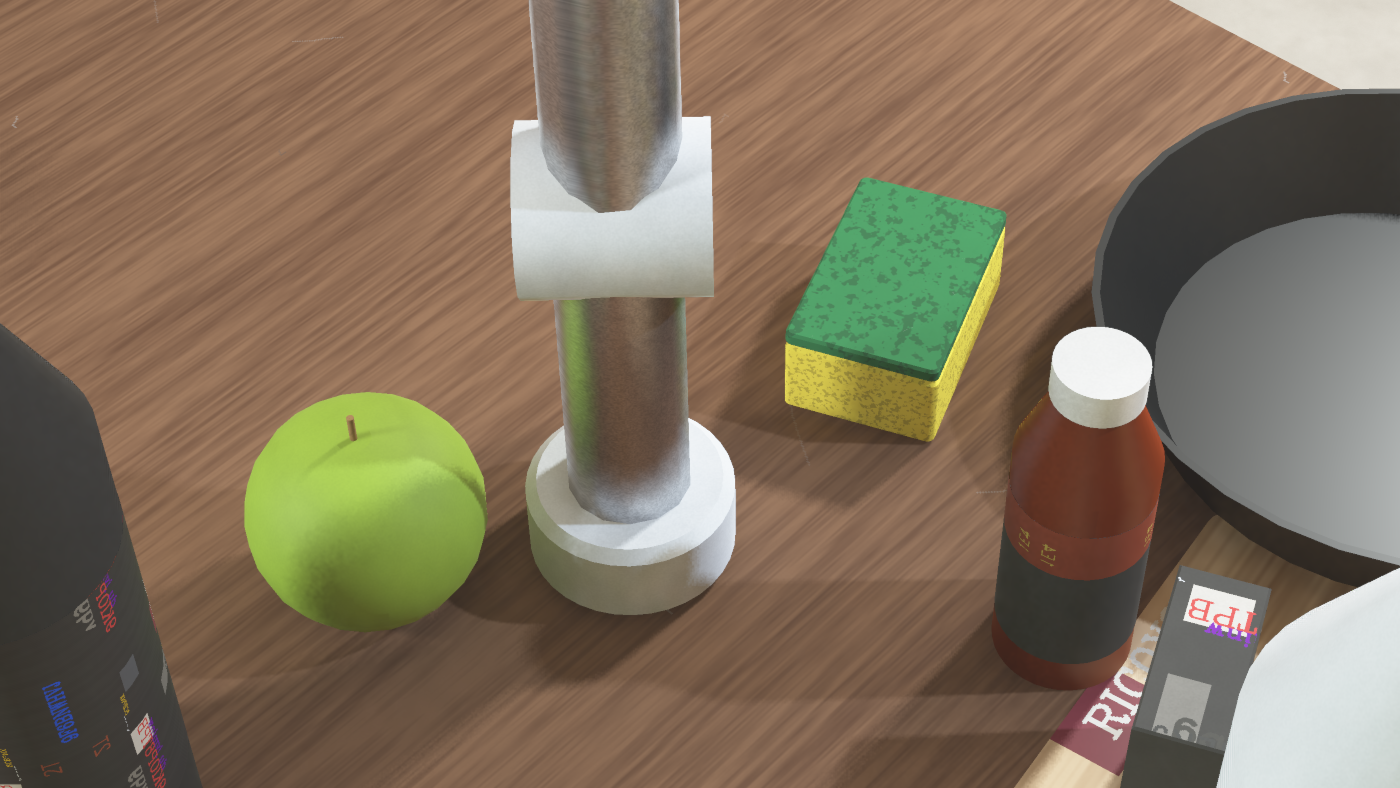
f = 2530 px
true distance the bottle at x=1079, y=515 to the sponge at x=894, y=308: 158 mm.
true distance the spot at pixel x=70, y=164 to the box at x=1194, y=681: 525 mm.
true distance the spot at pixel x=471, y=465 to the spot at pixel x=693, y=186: 151 mm.
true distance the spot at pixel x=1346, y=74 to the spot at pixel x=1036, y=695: 1776 mm.
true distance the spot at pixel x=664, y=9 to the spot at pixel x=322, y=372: 295 mm.
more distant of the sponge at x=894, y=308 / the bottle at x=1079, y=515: The sponge.
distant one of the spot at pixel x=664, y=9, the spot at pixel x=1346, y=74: The spot at pixel x=1346, y=74.
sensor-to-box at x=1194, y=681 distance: 743 mm.
